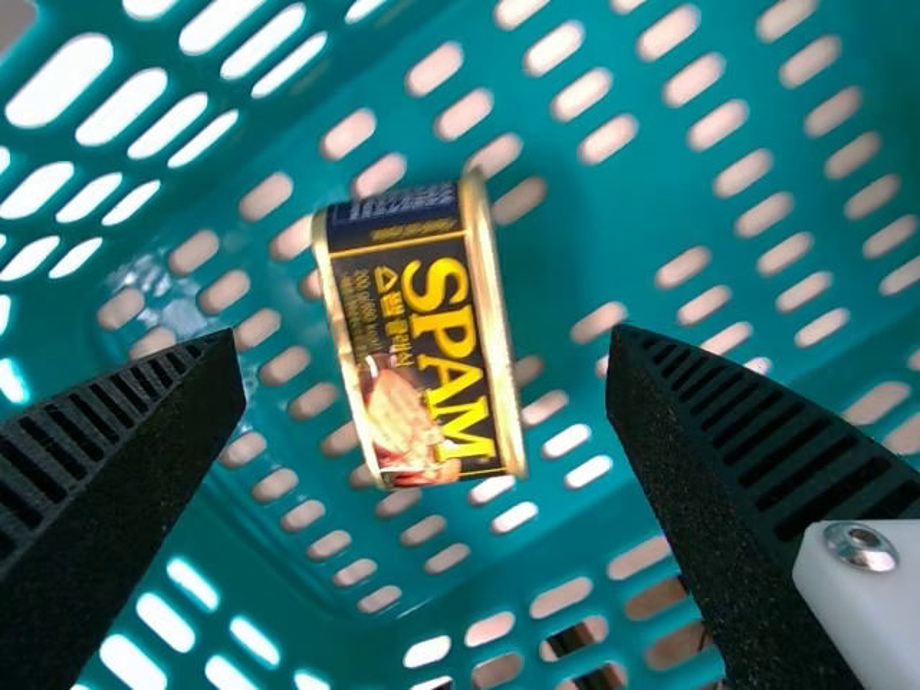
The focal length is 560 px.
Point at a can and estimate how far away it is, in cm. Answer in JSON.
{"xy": [419, 337], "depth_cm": 16.2}
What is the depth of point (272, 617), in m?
0.232
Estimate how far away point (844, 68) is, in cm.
19.4
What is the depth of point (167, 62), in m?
0.127
